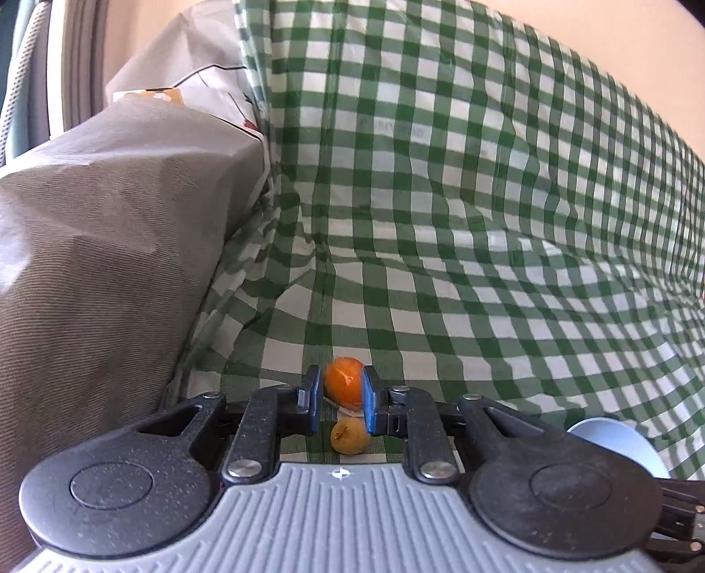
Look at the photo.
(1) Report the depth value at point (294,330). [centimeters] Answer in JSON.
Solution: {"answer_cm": 28.6}
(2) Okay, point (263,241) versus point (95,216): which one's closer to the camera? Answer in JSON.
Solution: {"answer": "point (95,216)"}
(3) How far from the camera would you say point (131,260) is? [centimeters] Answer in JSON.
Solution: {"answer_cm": 14.4}
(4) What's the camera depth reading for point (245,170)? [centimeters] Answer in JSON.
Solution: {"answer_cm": 29.2}
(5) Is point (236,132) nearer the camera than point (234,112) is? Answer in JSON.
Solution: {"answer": true}
